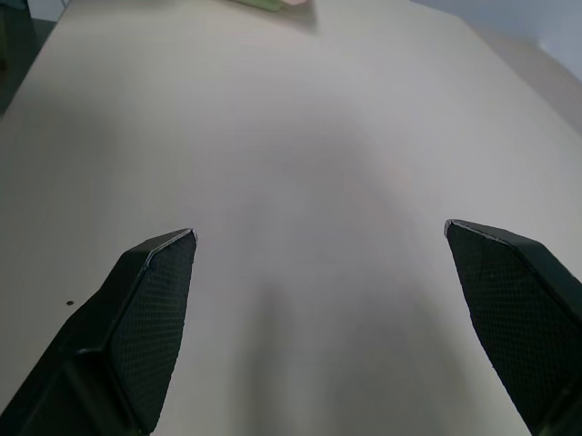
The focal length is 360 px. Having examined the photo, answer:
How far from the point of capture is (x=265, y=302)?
0.157 metres

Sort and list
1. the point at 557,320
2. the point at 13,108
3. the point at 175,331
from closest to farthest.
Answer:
the point at 557,320 → the point at 175,331 → the point at 13,108

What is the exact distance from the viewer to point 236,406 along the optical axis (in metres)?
0.125

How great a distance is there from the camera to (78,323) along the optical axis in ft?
0.194

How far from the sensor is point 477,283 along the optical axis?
8.7cm

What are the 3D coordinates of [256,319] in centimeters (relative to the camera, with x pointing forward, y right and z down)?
(15.0, -1.2, 4.2)

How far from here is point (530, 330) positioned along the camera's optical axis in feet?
0.222

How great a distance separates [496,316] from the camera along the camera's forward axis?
7.9cm

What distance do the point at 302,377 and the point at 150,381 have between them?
0.275 ft

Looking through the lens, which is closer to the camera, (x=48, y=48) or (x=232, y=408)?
(x=232, y=408)

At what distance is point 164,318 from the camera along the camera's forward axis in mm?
77

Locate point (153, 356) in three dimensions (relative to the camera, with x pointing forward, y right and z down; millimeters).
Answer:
(70, -26, 27)

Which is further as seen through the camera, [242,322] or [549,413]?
[242,322]

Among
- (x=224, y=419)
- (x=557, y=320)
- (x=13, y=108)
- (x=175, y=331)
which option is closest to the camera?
(x=557, y=320)

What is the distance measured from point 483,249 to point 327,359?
8.7 centimetres

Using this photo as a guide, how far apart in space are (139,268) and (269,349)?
0.290ft

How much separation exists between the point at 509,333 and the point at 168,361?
73 millimetres

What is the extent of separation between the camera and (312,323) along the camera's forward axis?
0.513ft

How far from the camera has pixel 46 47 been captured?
0.815ft

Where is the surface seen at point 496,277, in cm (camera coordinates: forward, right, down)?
(7.8, 4.6, 1.3)

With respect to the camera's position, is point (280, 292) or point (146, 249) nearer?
point (146, 249)

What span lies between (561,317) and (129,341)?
74 millimetres
